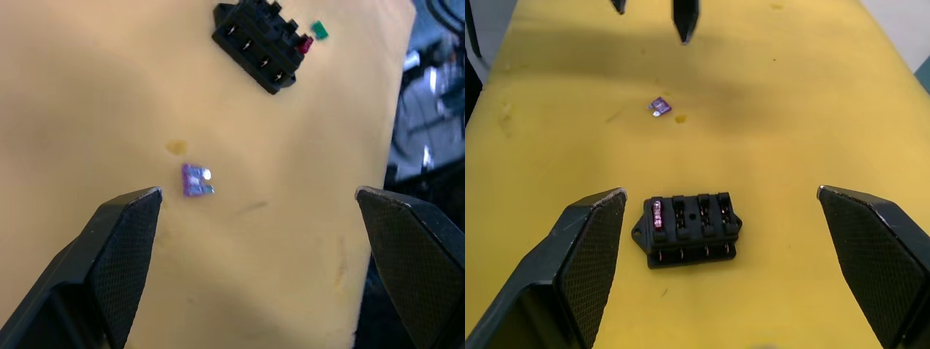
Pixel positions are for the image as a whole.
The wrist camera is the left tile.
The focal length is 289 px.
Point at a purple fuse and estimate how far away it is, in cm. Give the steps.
Pixel: (197, 180)
Endpoints: (196, 165), (199, 196)
Span in pixels = √((199 − 196)² + (196 − 165)²) = 31 px
True span ≈ 1.7 cm
Distance = focal length × true span / span in pixels = 289 × 1.7 / 31 = 15.8 cm
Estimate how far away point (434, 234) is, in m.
0.07
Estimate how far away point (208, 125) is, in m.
0.18
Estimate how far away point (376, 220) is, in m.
0.09
